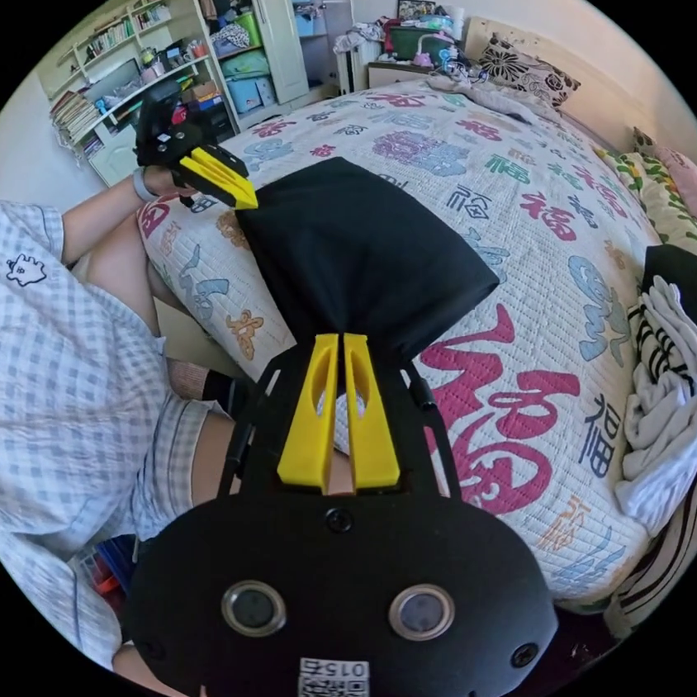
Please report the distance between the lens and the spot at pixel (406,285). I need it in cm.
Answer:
23.0
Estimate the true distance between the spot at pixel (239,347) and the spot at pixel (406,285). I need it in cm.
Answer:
21.9
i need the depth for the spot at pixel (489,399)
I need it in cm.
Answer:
20.7
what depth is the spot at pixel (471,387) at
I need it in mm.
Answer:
212
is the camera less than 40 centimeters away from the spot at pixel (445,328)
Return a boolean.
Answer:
true
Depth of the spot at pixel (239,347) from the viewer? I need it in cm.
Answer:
28.4
